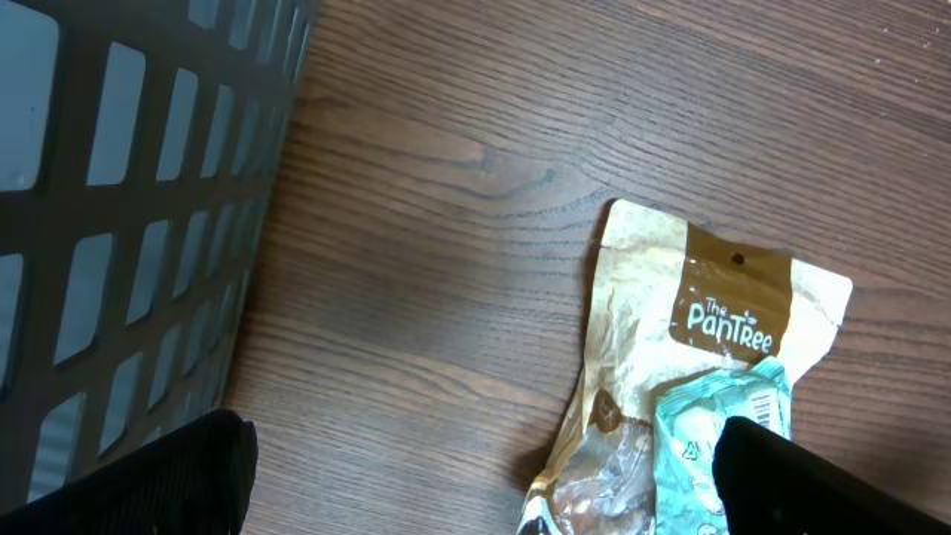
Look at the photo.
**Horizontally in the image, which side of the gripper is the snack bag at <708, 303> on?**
Right.

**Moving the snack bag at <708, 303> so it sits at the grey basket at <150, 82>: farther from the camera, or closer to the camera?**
Closer.

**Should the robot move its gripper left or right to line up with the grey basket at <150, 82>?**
Left.

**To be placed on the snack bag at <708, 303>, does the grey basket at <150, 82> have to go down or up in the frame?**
Down.

